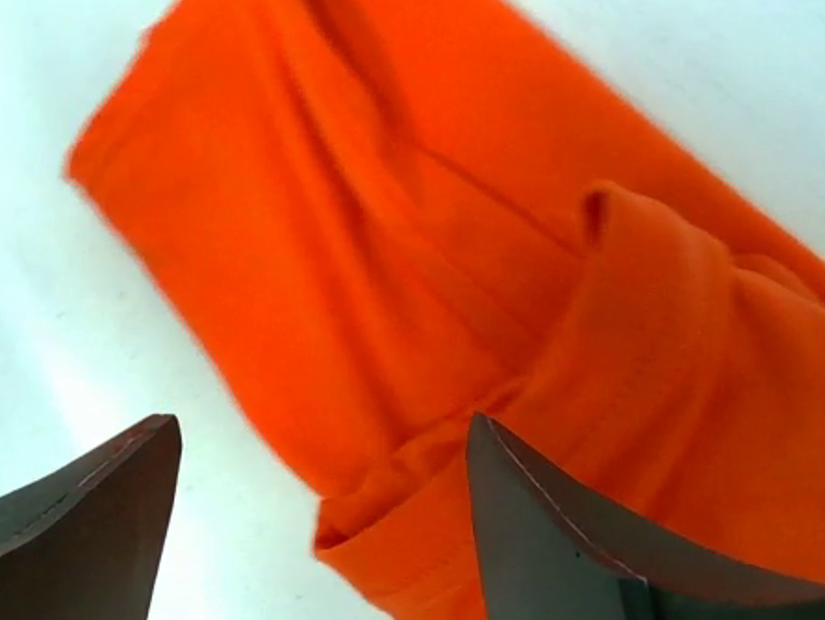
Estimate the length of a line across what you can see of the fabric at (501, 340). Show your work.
Physical size ~ 16.4 cm
Endpoints: (340, 571), (651, 125)
Apparent size = sqrt((651 - 340)**2 + (571 - 125)**2) = 544 px
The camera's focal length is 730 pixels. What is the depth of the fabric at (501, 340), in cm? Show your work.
Depth = focal length * physical size / apparent size = 730 * 16.4 / 544 = 22.0 cm
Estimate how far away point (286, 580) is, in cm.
28.5
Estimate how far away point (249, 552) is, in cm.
29.4
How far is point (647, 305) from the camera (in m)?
0.19
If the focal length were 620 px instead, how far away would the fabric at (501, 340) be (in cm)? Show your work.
Depth = focal length * physical size / apparent size = 620 * 16.4 / 544 = 18.7 cm
